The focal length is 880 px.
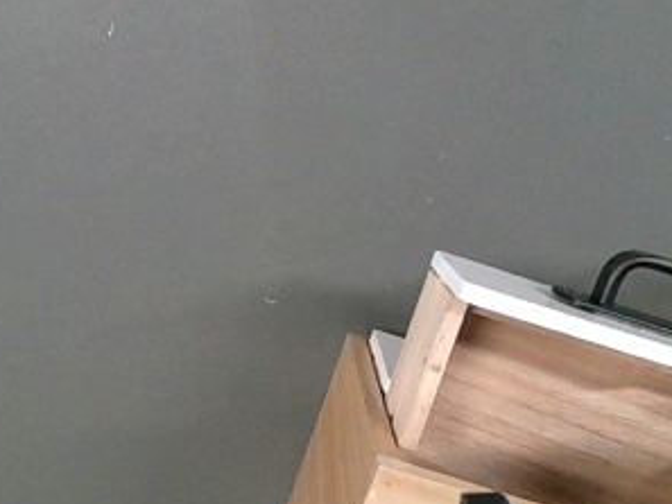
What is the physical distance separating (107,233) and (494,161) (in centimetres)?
25.9

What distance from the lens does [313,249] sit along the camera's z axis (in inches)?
22.99

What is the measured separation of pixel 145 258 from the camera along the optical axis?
1.900 feet

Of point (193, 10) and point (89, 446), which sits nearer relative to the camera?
point (193, 10)

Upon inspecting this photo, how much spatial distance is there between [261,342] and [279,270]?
0.169ft

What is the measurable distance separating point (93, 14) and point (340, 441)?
12.07 inches

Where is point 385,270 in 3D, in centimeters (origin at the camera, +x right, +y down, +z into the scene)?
(3.2, 1.2, 58.9)

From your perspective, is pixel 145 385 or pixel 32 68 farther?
pixel 145 385

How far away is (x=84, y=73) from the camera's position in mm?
553

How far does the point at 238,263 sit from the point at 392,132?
5.23 inches

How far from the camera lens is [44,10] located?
54.4cm

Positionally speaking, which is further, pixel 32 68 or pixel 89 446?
pixel 89 446

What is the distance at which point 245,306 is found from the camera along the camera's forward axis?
58.9 cm

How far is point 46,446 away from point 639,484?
15.01 inches

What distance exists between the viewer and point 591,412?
47.3 centimetres

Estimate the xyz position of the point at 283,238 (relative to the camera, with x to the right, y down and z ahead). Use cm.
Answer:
(-3.5, -0.9, 58.2)

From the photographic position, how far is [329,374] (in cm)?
60.1

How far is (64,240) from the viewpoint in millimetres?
574

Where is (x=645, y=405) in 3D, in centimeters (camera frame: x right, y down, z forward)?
(16.1, 8.0, 47.4)

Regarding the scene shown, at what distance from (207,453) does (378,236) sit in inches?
7.56

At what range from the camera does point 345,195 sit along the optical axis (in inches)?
22.76
